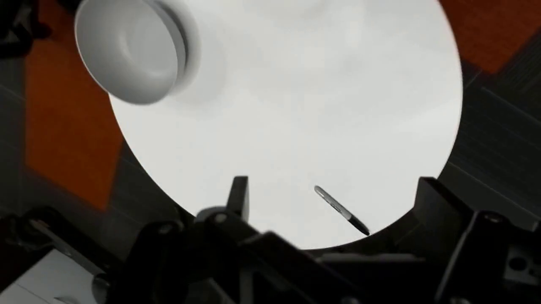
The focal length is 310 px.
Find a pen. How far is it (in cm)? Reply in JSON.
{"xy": [341, 210], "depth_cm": 56.8}
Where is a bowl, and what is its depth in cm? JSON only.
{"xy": [131, 50], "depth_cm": 52.2}
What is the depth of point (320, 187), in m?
0.560
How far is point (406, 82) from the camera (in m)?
0.443
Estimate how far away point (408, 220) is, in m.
1.422
